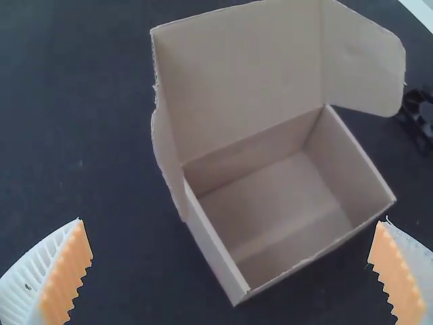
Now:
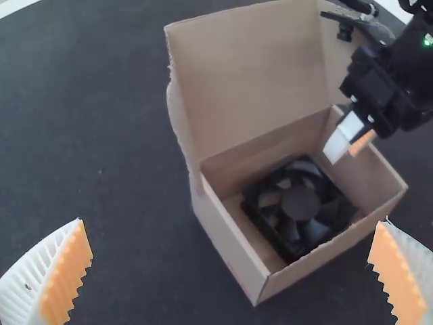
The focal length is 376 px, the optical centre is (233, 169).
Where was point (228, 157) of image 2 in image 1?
[213, 157]
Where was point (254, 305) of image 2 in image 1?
[234, 305]
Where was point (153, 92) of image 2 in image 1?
[138, 71]
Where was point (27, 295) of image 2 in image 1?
on the gripper
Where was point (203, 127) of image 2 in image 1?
[189, 130]
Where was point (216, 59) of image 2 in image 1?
[205, 62]
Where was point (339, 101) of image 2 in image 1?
[334, 101]
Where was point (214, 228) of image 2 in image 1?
[196, 230]
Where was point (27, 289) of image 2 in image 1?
on the gripper
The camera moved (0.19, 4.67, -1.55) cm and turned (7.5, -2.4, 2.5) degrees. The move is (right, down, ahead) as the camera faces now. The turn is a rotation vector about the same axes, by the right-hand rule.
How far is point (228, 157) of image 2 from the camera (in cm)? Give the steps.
In image 1: (213, 157)
Lens distortion: small
Without the rotation = (213, 157) rotated by (-7.5, 2.4, -2.5) degrees = (229, 207)
Shift in y = 207 − 157 = 50 px
Pixels from centre = 207 − 169 = 38 px
Depth = (focal length × move down − pixels from centre × move ahead) ÷ shift = (376 × 4.67 − 38 × (-1.55)) ÷ 50 = (1755.92 − (-58.9)) ÷ 50 = 1814.82 ÷ 50 = 36.3 cm
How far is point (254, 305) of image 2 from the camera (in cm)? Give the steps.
In image 1: (234, 305)
Lens distortion: too large to triangulate
Depth by eye ≈ 34.5 cm
